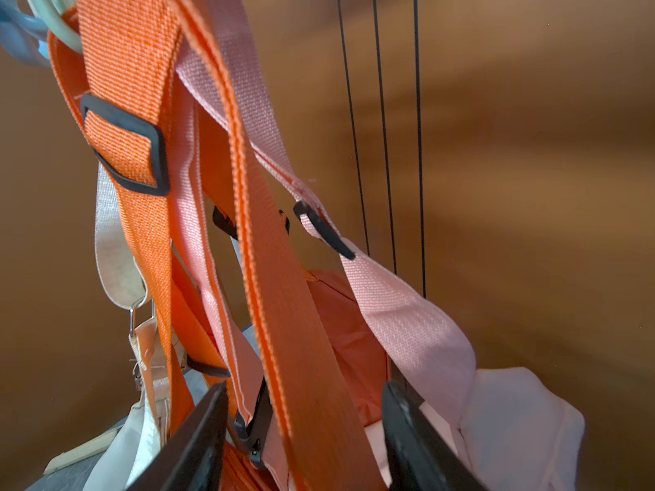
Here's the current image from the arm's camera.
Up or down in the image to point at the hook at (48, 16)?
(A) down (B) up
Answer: (B) up
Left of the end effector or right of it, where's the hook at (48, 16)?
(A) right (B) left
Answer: (B) left
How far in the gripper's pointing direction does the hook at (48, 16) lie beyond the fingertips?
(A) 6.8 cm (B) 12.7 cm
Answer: (A) 6.8 cm
